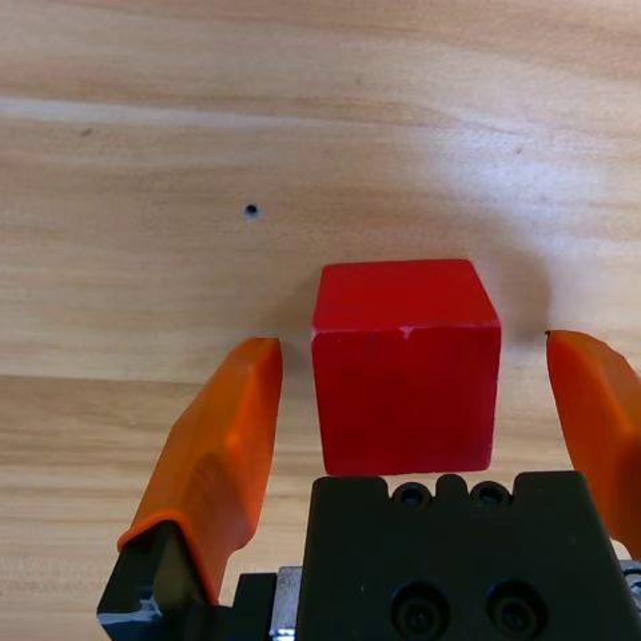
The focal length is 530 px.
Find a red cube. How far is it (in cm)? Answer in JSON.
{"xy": [406, 330], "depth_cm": 10.5}
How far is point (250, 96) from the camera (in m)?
0.12
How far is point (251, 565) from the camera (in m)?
0.20
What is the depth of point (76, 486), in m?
0.18
